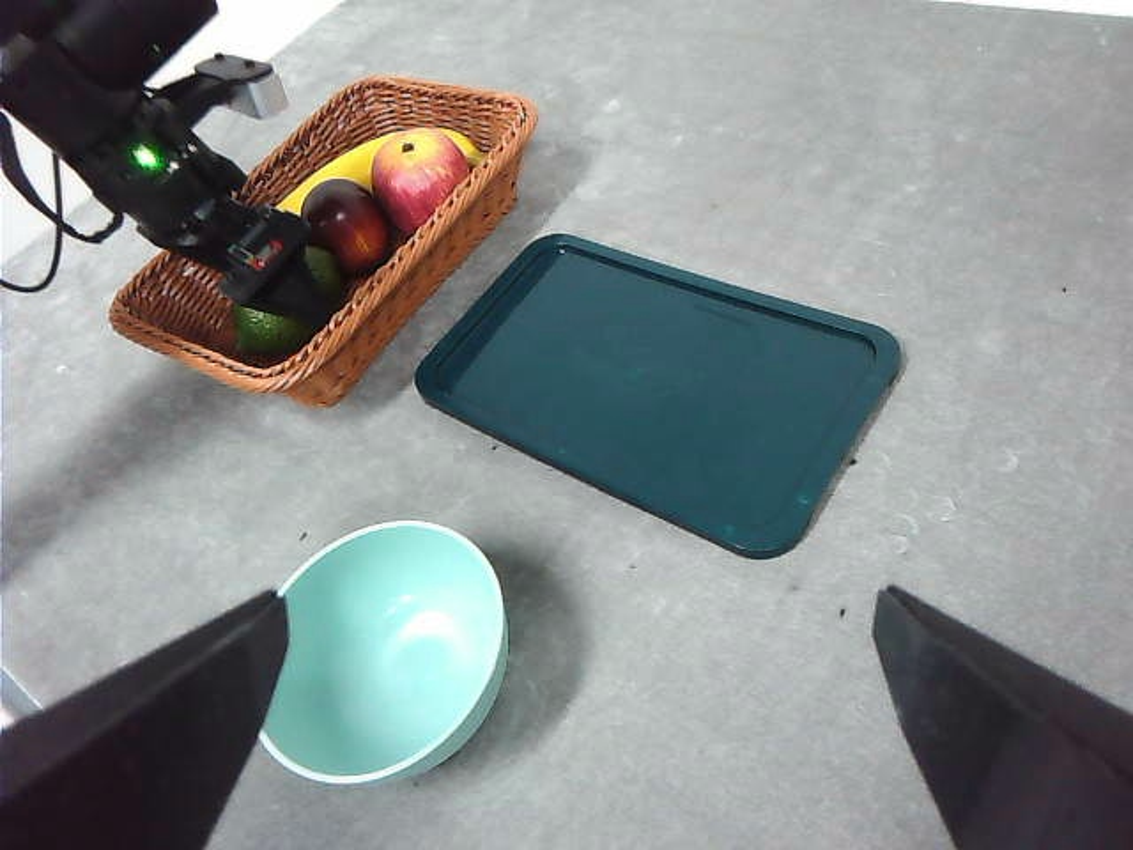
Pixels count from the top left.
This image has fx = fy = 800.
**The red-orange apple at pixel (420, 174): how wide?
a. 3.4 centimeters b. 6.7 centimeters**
b. 6.7 centimeters

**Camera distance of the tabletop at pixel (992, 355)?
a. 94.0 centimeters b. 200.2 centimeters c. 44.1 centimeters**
c. 44.1 centimeters

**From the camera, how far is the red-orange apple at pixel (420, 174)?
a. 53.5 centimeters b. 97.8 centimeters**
a. 53.5 centimeters

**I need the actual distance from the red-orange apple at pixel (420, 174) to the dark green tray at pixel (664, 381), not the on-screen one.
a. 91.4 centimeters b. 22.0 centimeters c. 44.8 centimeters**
b. 22.0 centimeters

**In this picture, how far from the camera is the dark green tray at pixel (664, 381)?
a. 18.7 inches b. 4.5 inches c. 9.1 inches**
a. 18.7 inches

